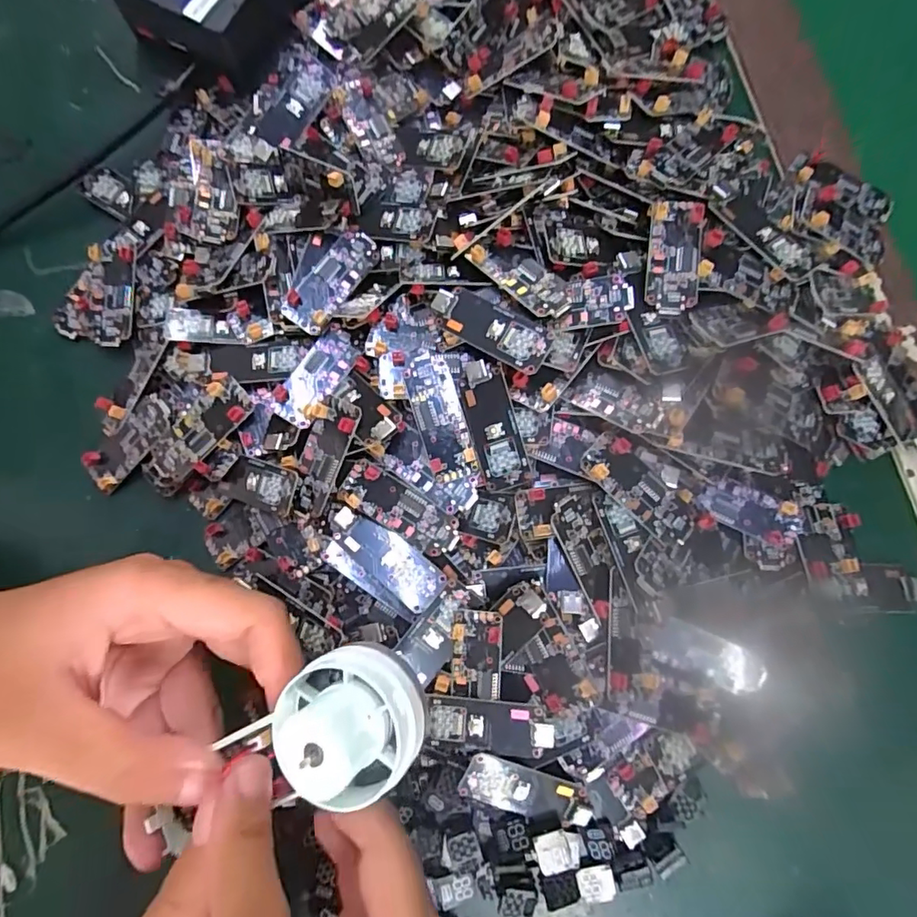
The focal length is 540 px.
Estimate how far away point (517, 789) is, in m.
0.20
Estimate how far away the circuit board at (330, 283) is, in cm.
23.2
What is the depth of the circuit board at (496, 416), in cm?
21.3
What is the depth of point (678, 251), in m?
0.21
